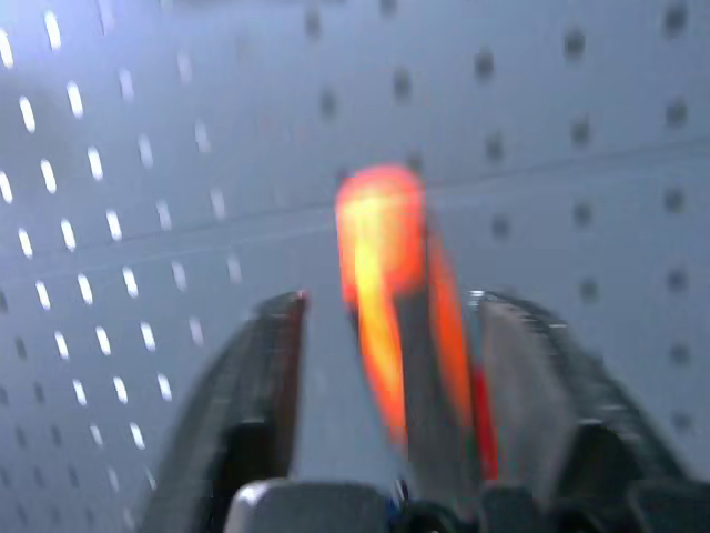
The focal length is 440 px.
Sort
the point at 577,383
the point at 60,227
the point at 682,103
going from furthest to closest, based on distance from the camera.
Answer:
1. the point at 60,227
2. the point at 682,103
3. the point at 577,383

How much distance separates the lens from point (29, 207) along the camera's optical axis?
173 mm

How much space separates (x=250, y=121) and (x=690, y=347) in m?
0.18

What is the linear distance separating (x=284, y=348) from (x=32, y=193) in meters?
0.15

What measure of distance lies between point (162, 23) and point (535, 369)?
0.15 metres

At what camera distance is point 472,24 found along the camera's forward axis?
0.14 meters

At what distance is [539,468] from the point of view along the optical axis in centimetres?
7.1

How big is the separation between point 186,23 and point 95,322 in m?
0.12

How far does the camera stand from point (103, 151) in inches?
6.32

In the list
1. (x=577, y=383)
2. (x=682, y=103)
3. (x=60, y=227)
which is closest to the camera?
(x=577, y=383)

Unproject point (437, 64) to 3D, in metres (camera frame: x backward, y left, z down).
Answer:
(-0.141, -0.027, -0.066)

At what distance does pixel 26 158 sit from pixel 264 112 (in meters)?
0.10

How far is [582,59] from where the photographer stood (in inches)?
5.35

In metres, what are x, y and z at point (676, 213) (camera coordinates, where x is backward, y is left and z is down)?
(-0.146, -0.108, -0.019)

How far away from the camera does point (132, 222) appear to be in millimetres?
167

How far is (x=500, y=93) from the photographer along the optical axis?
0.14 metres

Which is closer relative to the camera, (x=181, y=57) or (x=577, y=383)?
(x=577, y=383)

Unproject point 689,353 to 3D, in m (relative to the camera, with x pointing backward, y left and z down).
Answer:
(-0.157, -0.122, 0.031)

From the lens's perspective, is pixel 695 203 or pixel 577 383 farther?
pixel 695 203

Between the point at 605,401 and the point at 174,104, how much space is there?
0.508ft

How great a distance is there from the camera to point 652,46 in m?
0.13

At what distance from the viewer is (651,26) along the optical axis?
130 mm

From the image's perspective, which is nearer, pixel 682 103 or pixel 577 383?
pixel 577 383
